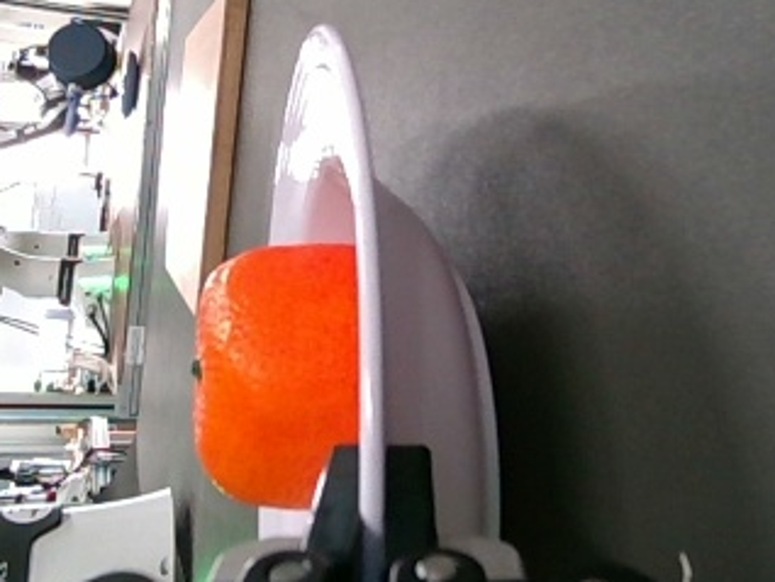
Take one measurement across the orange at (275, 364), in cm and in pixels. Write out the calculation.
True span ≈ 5.7 cm
Endpoints: (275, 247), (275, 505)
Apparent span = 505 − 247 = 258 px
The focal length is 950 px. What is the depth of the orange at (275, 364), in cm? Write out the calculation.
Depth = focal length × true span / apparent span = 950 × 5.7 / 258 = 21.0 cm
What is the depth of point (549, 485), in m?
0.197
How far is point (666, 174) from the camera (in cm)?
16.8
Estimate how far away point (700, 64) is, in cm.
16.2
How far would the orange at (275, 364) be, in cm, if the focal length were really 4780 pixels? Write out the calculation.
Depth = focal length × true span / apparent span = 4780 × 5.7 / 258 = 105.6 cm
